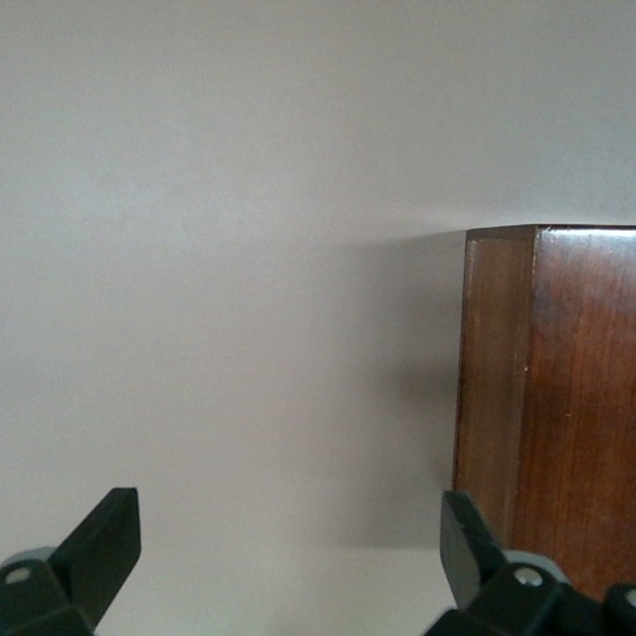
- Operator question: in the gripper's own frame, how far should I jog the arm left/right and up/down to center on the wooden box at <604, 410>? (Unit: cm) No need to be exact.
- Right by 24 cm / down by 3 cm.
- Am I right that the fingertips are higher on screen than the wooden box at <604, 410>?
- No.
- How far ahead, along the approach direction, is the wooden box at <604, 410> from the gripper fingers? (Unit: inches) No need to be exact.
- 10 in.
